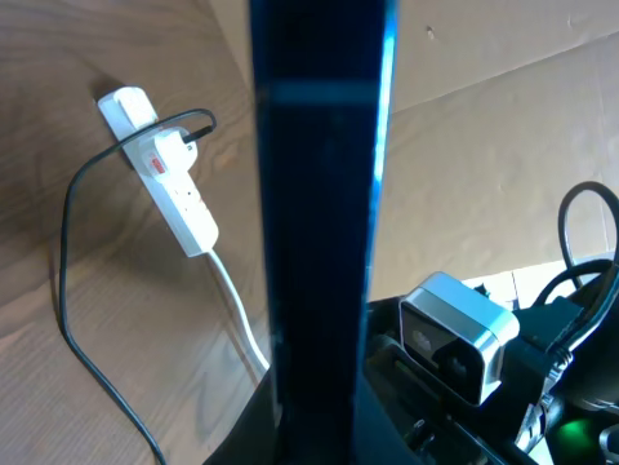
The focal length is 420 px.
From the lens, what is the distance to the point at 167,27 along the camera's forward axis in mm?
636

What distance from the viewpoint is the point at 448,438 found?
0.18 meters

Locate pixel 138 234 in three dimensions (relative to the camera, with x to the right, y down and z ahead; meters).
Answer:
(-0.185, 0.002, 0.456)

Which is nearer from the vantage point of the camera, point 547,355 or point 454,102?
point 547,355

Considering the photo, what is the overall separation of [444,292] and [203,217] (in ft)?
1.36

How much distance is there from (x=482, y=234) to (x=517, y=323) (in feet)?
2.54

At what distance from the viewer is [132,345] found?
404mm

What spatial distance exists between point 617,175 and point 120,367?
0.85 meters

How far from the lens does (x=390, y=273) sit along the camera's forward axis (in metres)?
0.98

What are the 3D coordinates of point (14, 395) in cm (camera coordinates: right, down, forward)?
(-20.8, 11.5, 29.6)

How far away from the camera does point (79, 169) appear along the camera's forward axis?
37.8 cm

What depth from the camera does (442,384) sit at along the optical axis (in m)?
0.19

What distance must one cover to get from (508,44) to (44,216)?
728mm

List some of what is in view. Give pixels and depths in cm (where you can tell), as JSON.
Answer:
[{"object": "black cable", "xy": [63, 258]}, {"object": "white strip", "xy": [170, 181], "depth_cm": 48.7}, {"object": "phone", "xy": [321, 194], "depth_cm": 4.7}]

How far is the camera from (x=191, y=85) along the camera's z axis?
0.66 metres

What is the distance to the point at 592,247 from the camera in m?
0.82

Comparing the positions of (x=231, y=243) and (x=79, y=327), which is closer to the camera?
(x=79, y=327)
